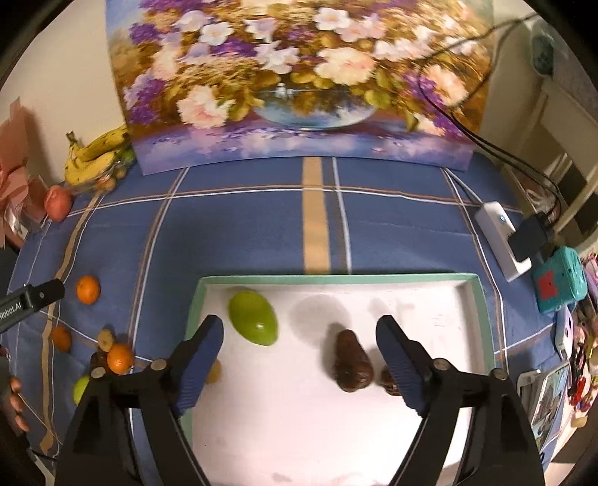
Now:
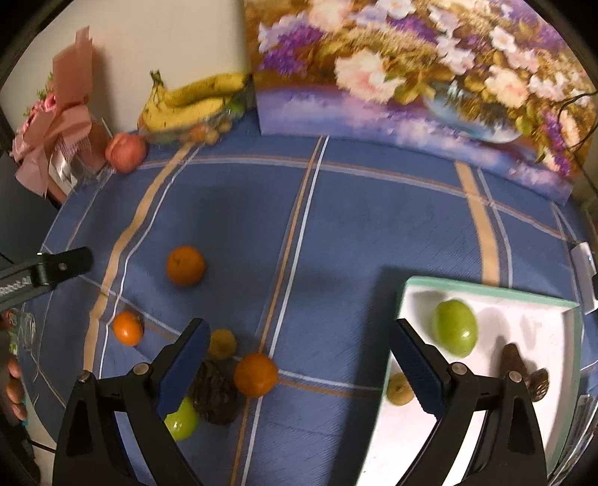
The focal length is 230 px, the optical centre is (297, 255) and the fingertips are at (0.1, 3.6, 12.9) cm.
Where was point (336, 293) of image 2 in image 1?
[171, 296]
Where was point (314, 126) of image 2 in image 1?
[177, 161]
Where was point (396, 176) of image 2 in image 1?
[232, 188]
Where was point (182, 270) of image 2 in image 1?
[84, 292]
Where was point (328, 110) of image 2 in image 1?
[182, 146]
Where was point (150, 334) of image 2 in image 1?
[75, 342]
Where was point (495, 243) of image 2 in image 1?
[326, 229]
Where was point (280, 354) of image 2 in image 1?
[138, 344]
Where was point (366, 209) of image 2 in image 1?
[198, 225]
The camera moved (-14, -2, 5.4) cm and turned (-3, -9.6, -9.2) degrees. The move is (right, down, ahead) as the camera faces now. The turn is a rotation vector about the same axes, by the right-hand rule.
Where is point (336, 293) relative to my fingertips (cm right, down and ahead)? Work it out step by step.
In image 1: (171, 296)
Lens distortion: too large to triangulate
Estimated depth ~ 19.3 cm
Right of the camera = (x - centre x) * depth / focal length = (336 - 297) * 19.3 / 230 = 3.3 cm
Down from the camera = (y - centre y) * depth / focal length = (293 - 255) * 19.3 / 230 = 3.2 cm
Offset = (right, down, depth) - fingertips = (3.3, 3.2, 19.3) - (0.1, 3.6, 12.9) = (3.2, -0.4, 6.4) cm
Would closing now pinch that exact spot? no
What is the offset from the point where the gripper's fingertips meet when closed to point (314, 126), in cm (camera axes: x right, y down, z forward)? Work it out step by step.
In image 1: (177, 161)
Lens distortion: too large to triangulate
Estimated depth ~ 28.5 cm
Right of the camera ~ 2.4 cm
Down from the camera ~ -18.2 cm
Offset = (right, down, depth) - fingertips = (2.4, -18.2, 28.5) - (0.1, 3.6, 12.9) = (2.3, -21.8, 15.6) cm
Would closing now pinch that exact spot? no
